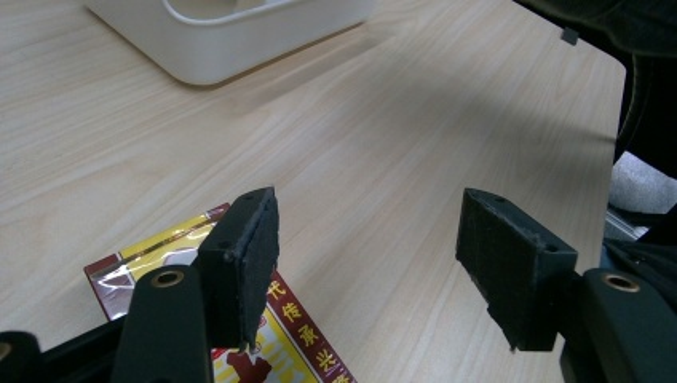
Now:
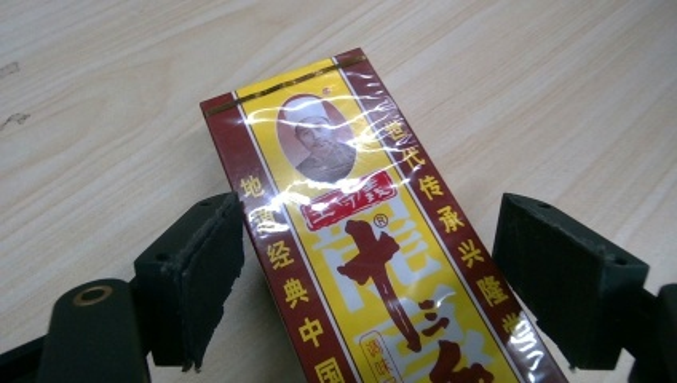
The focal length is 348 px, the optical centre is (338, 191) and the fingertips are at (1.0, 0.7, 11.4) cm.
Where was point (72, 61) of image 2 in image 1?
out of view
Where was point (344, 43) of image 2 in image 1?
[215, 188]
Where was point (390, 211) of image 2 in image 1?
[262, 338]
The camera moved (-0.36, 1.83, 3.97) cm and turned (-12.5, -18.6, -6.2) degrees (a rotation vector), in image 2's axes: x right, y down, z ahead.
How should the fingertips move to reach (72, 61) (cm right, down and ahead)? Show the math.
Same point in image 1: out of view, so can't triangulate
Estimated depth ~ 14.6 cm
Right of the camera = (x - centre x) * depth / focal length = (72 - 338) * 14.6 / 348 = -11.2 cm
Down from the camera = (y - centre y) * depth / focal length = (61 - 191) * 14.6 / 348 = -5.5 cm
Offset = (right, down, depth) - fingertips = (-11.2, -5.5, 14.6) - (1.0, 0.7, 11.4) = (-12.2, -6.2, 3.2) cm
Between the fingers? no
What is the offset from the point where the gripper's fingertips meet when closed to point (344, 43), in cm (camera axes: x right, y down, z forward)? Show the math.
Same point in image 1: (215, 188)
Lens distortion: small
With the camera's turn undone = (215, 188) rotated by (12.5, 18.6, 6.2) degrees = (336, 106)
Parallax in y = 106 - 43 = 63 px
Pixels from centre = 106 - 191 = -85 px
Depth = (focal length * move down - pixels from centre * move ahead) / parallax = (348 * 1.83 - (-85) * 3.97) / 63 = (636.84 - (-337.45)) / 63 = 974.29 / 63 = 15.5 cm
Right of the camera = (x - centre x) * depth / focal length = (344 - 338) * 15.5 / 348 = 0.3 cm
Down from the camera = (y - centre y) * depth / focal length = (43 - 191) * 15.5 / 348 = -6.6 cm
Offset = (right, down, depth) - fingertips = (0.3, -6.6, 15.5) - (1.0, 0.7, 11.4) = (-0.7, -7.3, 4.1) cm
Between the fingers? no
